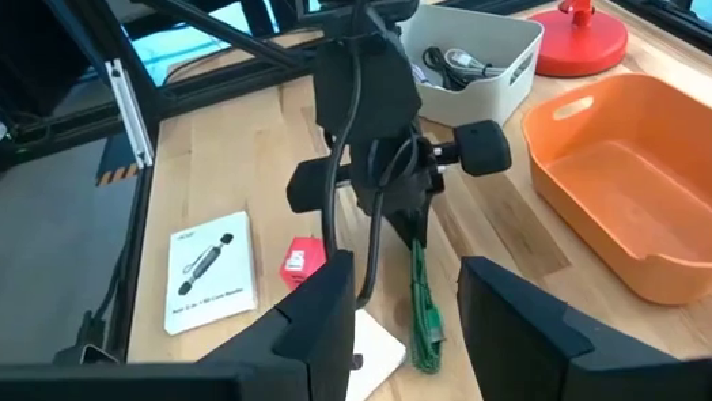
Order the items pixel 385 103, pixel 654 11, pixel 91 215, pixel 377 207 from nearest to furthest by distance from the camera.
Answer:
pixel 385 103 < pixel 377 207 < pixel 654 11 < pixel 91 215

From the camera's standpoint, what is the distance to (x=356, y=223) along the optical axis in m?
0.461

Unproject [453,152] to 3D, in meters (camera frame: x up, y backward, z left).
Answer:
(0.035, -0.321, -0.072)

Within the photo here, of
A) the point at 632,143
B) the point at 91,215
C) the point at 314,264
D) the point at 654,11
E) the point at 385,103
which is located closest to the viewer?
the point at 385,103

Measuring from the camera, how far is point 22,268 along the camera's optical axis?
5.801 ft

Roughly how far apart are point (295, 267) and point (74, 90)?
115.89 inches

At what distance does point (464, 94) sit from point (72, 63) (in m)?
3.012

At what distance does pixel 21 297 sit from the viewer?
65.24 inches

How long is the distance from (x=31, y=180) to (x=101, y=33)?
6.732 ft

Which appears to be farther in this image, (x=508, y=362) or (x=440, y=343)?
(x=440, y=343)

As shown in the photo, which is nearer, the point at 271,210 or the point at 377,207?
the point at 377,207

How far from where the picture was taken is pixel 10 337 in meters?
1.535

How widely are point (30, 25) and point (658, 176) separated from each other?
9.985 feet

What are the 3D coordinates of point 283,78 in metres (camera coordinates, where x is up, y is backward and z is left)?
(0.191, -0.690, 0.113)

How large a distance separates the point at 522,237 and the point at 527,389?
363 millimetres

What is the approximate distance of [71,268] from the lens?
5.606 ft

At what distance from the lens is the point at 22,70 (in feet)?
7.773

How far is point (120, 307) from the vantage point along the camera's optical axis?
44.4 centimetres

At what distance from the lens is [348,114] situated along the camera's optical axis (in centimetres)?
27.2

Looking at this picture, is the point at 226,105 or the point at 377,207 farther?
the point at 226,105

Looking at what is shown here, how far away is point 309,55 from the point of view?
0.692 m

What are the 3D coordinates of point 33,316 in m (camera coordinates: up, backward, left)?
(-0.405, -1.581, 1.132)

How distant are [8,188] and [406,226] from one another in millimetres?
2521
